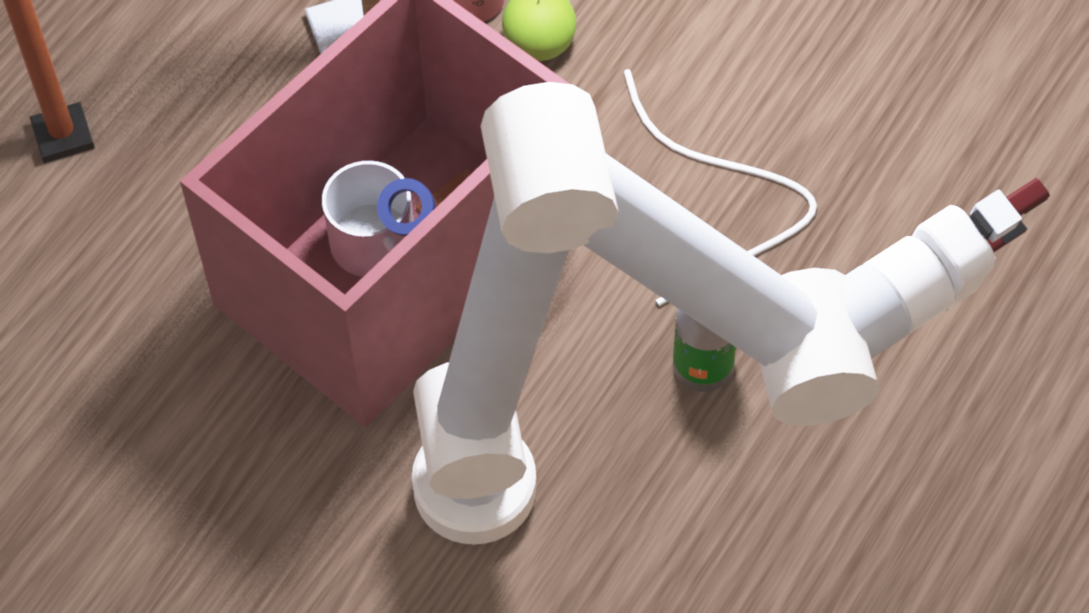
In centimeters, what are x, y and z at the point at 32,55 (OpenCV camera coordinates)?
(-47.9, -23.5, 224.4)

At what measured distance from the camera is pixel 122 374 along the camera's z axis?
2252 mm

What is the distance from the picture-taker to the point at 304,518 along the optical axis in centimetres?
217.6

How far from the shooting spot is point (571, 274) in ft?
7.54

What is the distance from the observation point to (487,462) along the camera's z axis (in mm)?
2038

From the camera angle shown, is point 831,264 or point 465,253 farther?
point 831,264

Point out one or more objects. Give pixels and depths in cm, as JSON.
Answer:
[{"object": "mug", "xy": [361, 216], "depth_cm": 232.6}]

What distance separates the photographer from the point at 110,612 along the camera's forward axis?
2134 millimetres

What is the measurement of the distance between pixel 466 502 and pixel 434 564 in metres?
0.07

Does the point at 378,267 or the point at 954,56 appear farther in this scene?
the point at 954,56

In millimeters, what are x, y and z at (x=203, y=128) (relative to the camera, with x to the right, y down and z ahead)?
(-339, -177, 2387)

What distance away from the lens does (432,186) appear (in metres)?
2.35

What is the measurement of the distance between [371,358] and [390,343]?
26mm

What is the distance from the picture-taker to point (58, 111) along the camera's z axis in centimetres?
232.8

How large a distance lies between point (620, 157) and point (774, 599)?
486 mm

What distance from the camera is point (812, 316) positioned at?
1.82 metres

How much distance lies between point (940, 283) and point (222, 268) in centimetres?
68.5

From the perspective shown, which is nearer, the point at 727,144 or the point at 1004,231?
the point at 1004,231
